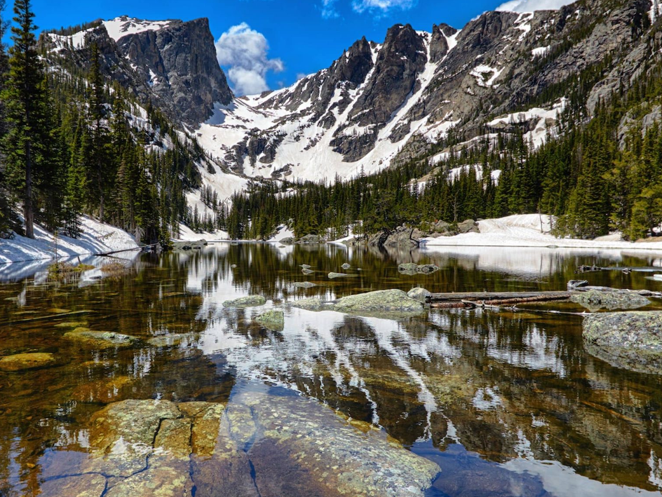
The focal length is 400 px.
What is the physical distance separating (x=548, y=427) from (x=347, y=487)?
356 centimetres

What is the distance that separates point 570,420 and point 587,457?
1.22 meters

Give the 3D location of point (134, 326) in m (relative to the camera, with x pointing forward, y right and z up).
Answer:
(12.21, -6.41, -2.54)

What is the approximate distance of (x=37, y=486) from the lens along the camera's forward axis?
413 cm

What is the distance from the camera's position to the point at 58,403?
630 centimetres

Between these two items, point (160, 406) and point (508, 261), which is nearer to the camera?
point (160, 406)

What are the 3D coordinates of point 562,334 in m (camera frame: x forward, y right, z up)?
(12.67, 6.57, -2.50)

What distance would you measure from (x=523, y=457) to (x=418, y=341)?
19.6 feet

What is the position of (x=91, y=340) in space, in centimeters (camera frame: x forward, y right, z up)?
(1012, -656, -252)

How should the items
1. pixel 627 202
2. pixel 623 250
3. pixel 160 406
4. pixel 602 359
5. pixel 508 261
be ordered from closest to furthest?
pixel 160 406 < pixel 602 359 < pixel 508 261 < pixel 623 250 < pixel 627 202

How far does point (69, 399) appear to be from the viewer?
652cm

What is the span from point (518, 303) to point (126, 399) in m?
15.7

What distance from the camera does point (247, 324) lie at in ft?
43.6

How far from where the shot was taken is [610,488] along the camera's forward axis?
5.02 m

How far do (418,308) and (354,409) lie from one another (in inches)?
374

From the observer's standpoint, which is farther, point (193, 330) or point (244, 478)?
point (193, 330)

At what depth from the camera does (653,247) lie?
63.0 meters

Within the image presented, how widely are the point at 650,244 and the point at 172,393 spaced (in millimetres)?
76163

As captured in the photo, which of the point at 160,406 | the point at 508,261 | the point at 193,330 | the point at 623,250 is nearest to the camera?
the point at 160,406

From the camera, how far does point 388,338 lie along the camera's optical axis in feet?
39.1

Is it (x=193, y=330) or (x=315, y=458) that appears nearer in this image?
(x=315, y=458)

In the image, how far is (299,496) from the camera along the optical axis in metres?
4.46

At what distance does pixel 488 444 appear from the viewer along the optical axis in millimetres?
5973
